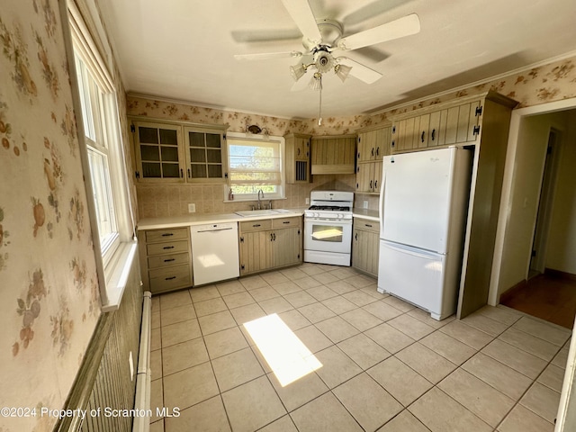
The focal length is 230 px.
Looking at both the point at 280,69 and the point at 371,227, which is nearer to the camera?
the point at 280,69

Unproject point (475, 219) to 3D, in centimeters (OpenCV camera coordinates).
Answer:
(187, 3, 235)

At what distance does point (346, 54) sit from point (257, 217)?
85.7 inches

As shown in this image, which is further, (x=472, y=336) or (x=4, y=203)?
(x=472, y=336)

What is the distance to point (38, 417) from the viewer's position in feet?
1.47

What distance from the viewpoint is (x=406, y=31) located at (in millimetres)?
1386

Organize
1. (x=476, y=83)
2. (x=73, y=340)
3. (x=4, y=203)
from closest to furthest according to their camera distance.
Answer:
1. (x=4, y=203)
2. (x=73, y=340)
3. (x=476, y=83)

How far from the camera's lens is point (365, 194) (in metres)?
4.04

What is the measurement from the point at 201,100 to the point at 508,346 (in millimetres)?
4307

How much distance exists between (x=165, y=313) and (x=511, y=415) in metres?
2.95

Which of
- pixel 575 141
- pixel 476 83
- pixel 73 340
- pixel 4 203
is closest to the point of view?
pixel 4 203

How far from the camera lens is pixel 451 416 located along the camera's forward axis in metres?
1.46

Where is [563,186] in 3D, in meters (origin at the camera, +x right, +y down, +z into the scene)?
(4.00, -0.42, 3.41)

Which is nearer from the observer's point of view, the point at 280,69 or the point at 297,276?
the point at 280,69

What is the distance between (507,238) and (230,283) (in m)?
3.43

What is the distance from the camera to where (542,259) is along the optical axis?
3.56 metres

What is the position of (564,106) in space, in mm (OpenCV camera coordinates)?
(2514, -994, 2135)

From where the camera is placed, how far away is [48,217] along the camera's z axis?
1.92ft

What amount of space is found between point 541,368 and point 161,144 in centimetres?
430

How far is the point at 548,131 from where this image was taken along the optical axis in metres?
2.92

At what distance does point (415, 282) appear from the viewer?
102 inches

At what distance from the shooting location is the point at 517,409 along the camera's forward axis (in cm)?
151

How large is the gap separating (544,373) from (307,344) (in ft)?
5.84
